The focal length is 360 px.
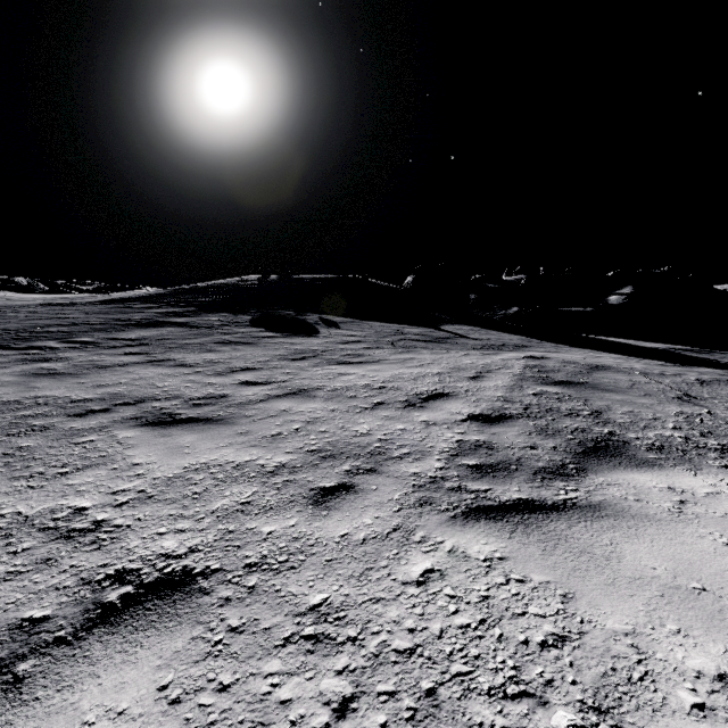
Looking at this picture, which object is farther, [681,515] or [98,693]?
[681,515]

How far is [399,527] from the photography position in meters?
2.41

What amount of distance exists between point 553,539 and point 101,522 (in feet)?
9.89

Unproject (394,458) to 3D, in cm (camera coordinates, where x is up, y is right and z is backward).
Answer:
(-90, 28, -343)

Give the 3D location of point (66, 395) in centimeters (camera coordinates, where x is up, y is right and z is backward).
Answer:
(-49, -465, -569)

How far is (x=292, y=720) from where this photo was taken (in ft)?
4.26

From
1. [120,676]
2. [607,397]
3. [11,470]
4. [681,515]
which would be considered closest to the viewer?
[120,676]

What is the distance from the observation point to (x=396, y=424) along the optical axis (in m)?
4.28

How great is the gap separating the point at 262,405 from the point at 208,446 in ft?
4.58

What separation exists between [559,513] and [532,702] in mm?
1379

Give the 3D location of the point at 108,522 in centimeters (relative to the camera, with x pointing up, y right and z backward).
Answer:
(-112, -181, -258)

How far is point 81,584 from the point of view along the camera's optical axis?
6.59 ft

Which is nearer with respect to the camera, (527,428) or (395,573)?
(395,573)

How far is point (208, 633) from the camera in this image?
1681 millimetres

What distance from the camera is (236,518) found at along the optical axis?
259cm

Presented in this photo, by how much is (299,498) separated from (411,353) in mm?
6567

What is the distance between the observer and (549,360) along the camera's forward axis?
24.9 feet

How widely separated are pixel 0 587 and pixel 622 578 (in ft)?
10.8

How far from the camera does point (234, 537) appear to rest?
2.37 m

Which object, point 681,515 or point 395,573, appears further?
point 681,515

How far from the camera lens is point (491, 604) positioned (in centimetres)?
173

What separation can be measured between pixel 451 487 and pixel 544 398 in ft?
9.63

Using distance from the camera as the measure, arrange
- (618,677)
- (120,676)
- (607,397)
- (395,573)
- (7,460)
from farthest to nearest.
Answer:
1. (607,397)
2. (7,460)
3. (395,573)
4. (120,676)
5. (618,677)
